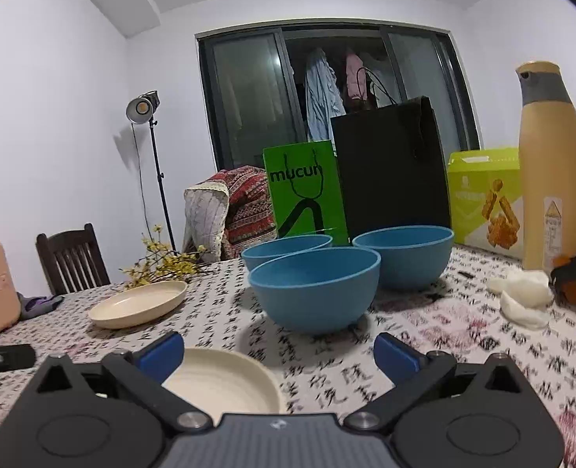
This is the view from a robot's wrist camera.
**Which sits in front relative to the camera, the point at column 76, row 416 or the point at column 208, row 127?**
point at column 76, row 416

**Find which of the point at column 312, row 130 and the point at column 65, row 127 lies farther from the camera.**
point at column 312, row 130

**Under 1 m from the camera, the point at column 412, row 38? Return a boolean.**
False

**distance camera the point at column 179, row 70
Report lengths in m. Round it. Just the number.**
2.0

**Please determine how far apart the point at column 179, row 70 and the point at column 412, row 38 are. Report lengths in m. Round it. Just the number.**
2.2

